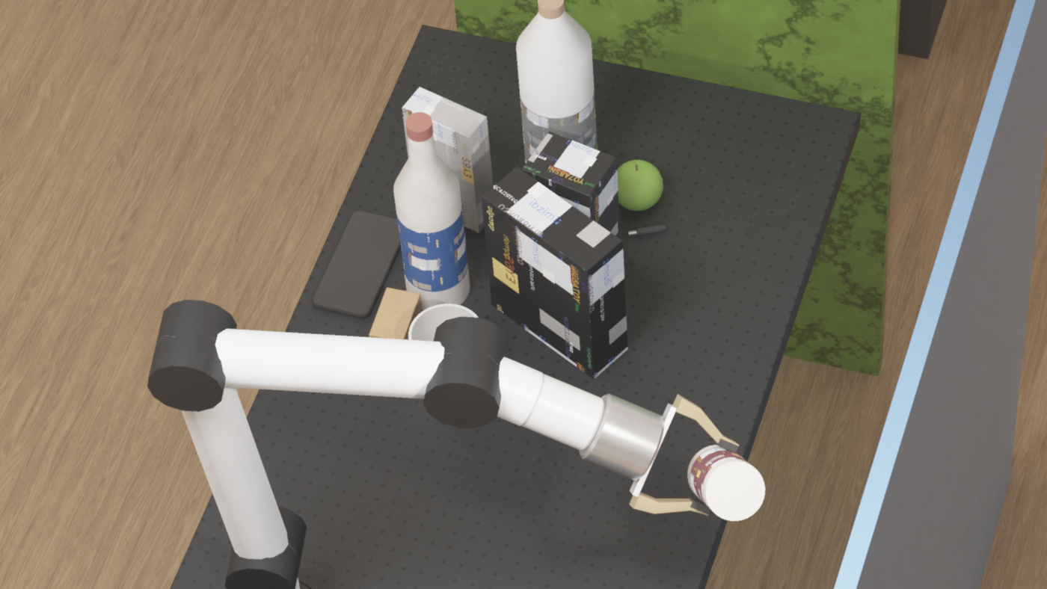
how far is the bottle at pixel column 726, row 483 from the box at pixel column 556, row 272 in real life
56 cm
how far is point column 27, row 276 from the plug at pixel column 648, row 230 in real life
129 cm
how far is point column 191, row 427 from point column 357, row 250 in real life
69 cm
how far is point column 563, row 539 from point column 369, row 106 in real life
151 cm
how far is point column 354, row 276 from point column 160, row 467 in real life
85 cm
i need the depth for the bottle at pixel column 726, row 483
337 cm
I need to know: is the plug at pixel column 648, row 230 over 1000 cm from the camera? Return a boolean.
false
Is the camera more than 780 cm away from the box at pixel column 556, row 272? Return a boolean.
false
